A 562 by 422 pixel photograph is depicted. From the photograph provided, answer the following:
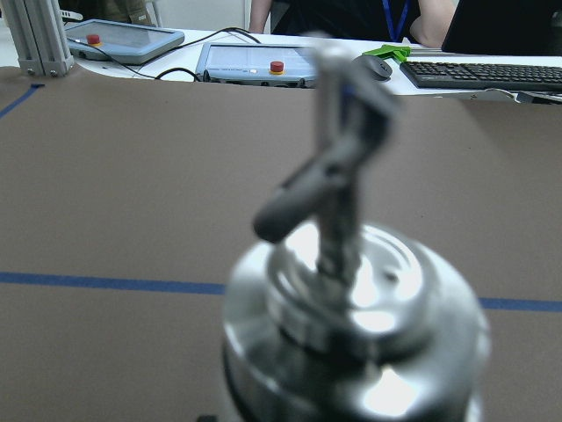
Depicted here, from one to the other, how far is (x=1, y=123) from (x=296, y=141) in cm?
34.8

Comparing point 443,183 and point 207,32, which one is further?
point 207,32

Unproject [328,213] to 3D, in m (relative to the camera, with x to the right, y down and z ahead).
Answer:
(0.017, 0.001, 0.147)

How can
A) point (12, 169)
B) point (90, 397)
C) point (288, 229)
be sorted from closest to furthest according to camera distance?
point (288, 229)
point (90, 397)
point (12, 169)

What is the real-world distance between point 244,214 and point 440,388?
236 mm

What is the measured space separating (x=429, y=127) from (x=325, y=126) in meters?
0.440

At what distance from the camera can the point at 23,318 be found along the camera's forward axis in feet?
0.873

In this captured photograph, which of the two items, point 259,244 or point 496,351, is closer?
point 496,351

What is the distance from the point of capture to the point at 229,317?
180 mm

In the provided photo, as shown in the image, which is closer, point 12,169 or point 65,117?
point 12,169

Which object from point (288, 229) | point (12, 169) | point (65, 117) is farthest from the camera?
point (65, 117)

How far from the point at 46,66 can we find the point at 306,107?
37.1 centimetres

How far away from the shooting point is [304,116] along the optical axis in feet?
1.783

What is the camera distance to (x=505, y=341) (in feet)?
0.904

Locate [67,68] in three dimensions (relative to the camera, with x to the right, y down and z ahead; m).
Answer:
(-0.308, -0.203, 0.582)

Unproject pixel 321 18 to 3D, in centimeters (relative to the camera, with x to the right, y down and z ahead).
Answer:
(13.2, -63.2, 134.5)

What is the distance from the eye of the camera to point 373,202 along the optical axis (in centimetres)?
39.5

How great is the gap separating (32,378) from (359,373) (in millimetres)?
197

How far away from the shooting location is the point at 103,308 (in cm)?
27.7

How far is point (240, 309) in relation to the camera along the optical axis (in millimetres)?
181

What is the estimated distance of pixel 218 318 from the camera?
27.6 cm

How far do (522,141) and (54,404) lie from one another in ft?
1.854

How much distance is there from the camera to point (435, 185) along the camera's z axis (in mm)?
425
